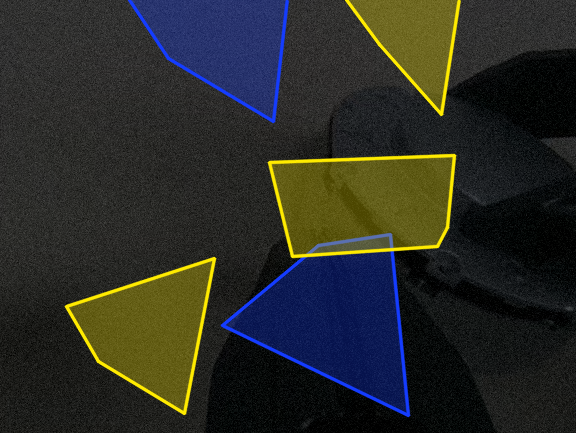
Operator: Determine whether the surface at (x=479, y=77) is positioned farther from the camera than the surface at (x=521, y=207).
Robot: yes
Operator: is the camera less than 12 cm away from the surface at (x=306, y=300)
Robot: yes
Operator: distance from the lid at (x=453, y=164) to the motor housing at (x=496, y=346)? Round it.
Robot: ~5 cm
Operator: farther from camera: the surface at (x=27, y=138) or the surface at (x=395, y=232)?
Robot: the surface at (x=27, y=138)
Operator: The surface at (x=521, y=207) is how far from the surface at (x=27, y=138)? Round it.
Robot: ~14 cm
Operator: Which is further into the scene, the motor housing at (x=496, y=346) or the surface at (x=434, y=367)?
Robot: the motor housing at (x=496, y=346)
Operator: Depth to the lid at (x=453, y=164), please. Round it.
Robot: ~14 cm
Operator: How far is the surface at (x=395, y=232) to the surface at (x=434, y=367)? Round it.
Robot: ~7 cm
